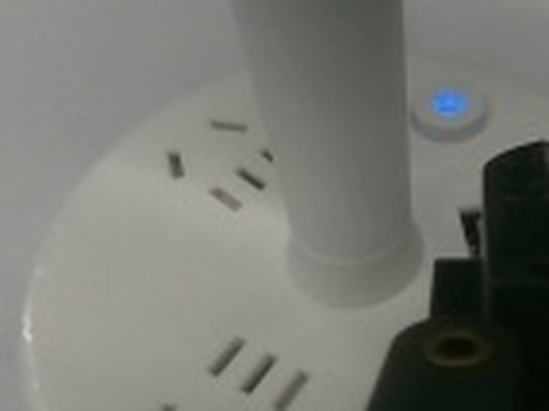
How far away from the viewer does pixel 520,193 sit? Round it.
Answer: Its depth is about 4 in.
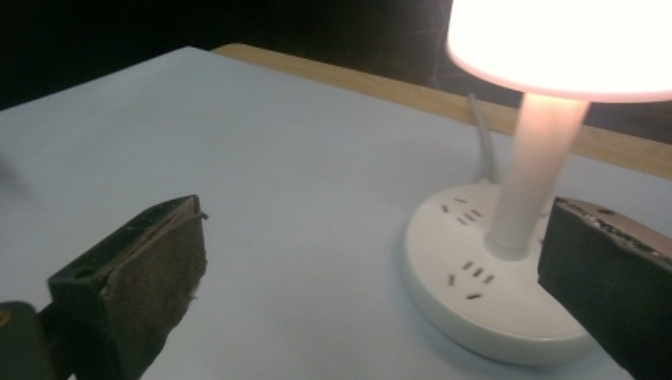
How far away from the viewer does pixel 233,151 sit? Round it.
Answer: Its depth is about 14 in.
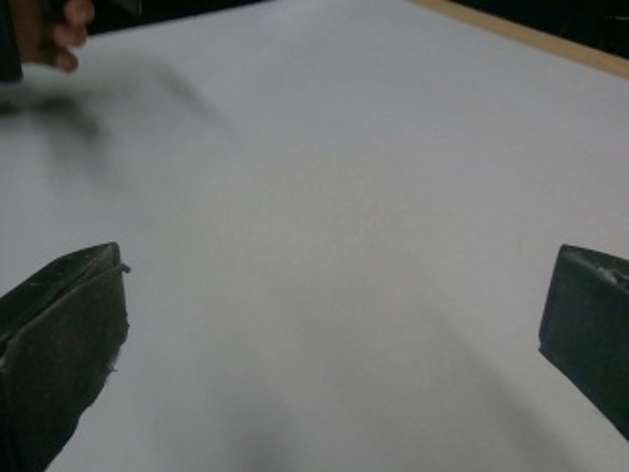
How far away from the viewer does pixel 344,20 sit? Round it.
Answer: Its depth is about 20 in.
